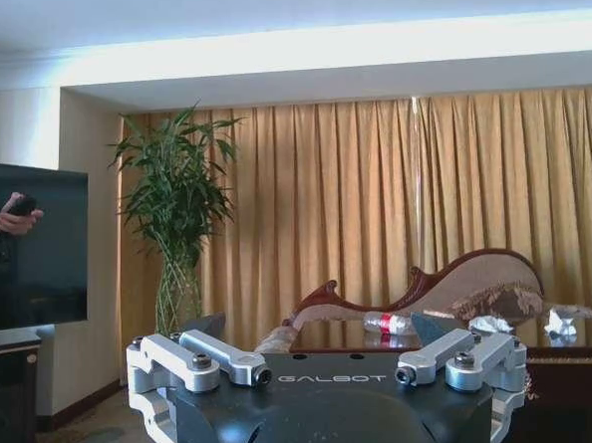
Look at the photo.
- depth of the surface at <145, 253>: 3.34 m
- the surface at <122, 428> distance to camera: 2.48 m
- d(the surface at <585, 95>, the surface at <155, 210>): 3.45 m
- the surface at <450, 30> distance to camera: 2.44 m
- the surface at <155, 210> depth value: 2.53 m
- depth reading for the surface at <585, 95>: 3.16 m
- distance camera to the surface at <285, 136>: 3.33 m
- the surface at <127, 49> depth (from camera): 2.66 m
